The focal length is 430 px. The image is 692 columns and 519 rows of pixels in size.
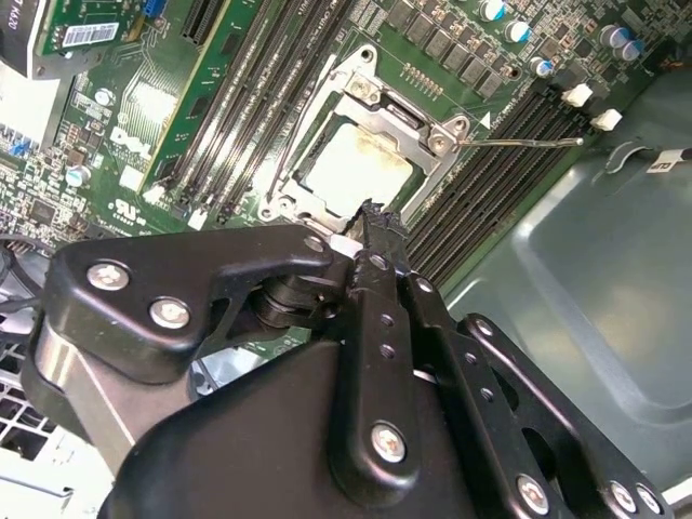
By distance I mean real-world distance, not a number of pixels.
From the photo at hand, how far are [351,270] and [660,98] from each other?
17.6 cm

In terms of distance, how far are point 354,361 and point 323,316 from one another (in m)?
0.038

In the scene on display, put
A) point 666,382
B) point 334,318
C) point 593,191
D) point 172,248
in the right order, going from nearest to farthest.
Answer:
point 172,248
point 334,318
point 666,382
point 593,191

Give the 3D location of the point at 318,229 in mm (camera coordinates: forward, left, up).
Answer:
(231, 14, 15)

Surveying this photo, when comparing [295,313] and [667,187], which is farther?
[667,187]

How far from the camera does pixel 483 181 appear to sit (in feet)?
0.729

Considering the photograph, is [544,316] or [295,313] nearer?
[295,313]

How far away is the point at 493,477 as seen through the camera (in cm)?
6.5

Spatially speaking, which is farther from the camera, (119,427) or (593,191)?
(593,191)

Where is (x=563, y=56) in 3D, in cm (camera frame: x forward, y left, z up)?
(19.3, -10.0, 9.1)

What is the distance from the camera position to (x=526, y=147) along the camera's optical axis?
0.700 feet

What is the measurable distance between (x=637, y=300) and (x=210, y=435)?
0.164 metres

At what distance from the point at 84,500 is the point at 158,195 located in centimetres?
17.2

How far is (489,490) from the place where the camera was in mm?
65

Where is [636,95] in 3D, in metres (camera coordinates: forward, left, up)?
(0.203, -0.140, 0.077)

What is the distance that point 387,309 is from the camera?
9.7 centimetres

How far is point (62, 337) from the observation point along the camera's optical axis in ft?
0.219

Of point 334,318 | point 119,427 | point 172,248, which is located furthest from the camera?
point 334,318

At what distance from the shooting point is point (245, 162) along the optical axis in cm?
21.6

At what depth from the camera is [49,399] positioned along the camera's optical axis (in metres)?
0.075

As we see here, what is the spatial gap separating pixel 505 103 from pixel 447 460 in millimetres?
180

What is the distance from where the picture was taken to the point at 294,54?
0.190 m

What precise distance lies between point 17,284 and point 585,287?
11.87 inches
